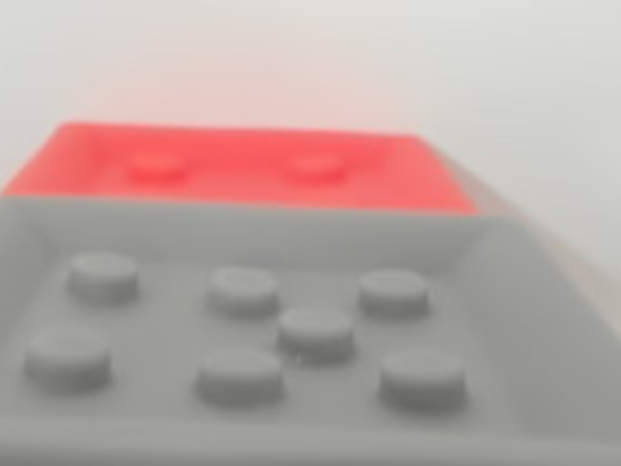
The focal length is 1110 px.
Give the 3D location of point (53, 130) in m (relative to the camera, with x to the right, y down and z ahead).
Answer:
(-0.037, -0.015, 0.160)

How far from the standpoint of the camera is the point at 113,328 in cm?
8.3

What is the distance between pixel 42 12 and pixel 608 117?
0.270ft

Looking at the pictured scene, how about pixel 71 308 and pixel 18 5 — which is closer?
pixel 71 308

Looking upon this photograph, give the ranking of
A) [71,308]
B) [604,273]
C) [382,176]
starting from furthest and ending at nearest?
[604,273], [382,176], [71,308]

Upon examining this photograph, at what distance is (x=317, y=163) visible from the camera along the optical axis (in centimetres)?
15.1

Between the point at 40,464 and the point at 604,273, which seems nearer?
the point at 40,464

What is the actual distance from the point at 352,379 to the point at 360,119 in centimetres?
8.8

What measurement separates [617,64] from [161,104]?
0.215 ft

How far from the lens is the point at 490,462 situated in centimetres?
6.5

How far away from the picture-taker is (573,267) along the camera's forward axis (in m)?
0.17

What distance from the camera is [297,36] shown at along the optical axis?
158 millimetres

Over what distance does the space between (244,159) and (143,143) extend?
0.01 meters

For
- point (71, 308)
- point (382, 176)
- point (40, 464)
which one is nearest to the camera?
point (40, 464)

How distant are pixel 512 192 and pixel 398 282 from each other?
3.09 inches

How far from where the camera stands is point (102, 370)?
0.07 meters

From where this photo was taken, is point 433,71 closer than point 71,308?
No

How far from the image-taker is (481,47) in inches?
6.29

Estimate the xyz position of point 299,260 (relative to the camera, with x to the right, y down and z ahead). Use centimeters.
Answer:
(-0.1, 0.2, 9.8)

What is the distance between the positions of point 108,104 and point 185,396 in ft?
0.31

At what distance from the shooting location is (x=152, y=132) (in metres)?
0.16

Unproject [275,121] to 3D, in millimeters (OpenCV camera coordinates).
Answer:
(-5, -16, 161)

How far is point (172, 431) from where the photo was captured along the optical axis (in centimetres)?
6.5
